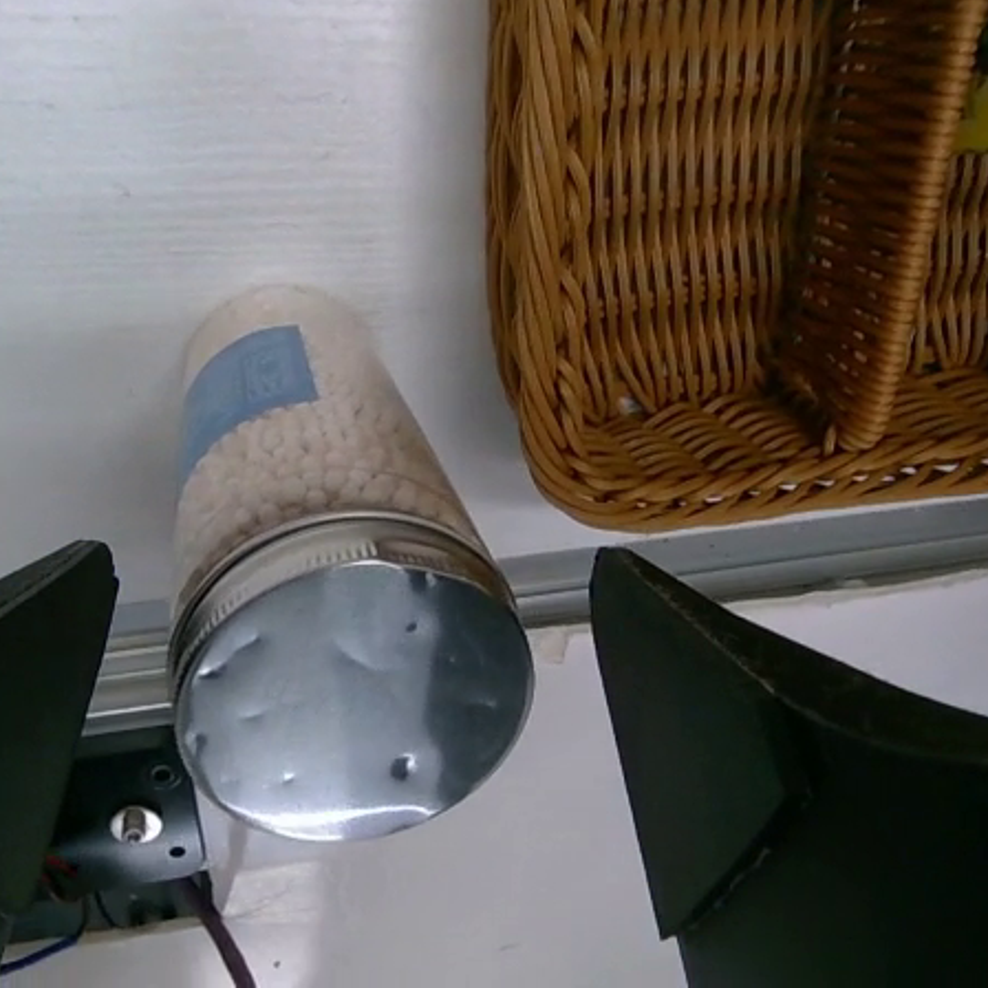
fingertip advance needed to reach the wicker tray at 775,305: 0.133 metres.
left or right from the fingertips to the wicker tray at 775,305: Right.
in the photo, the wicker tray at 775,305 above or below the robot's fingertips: Above.
